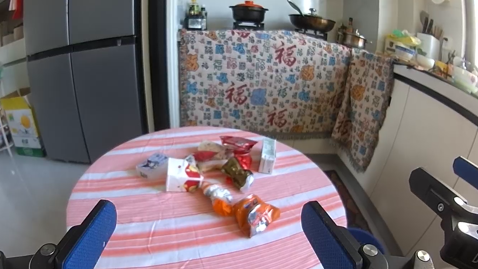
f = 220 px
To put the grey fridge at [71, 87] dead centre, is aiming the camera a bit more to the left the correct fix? yes
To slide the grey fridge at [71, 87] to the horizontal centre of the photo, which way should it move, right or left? right
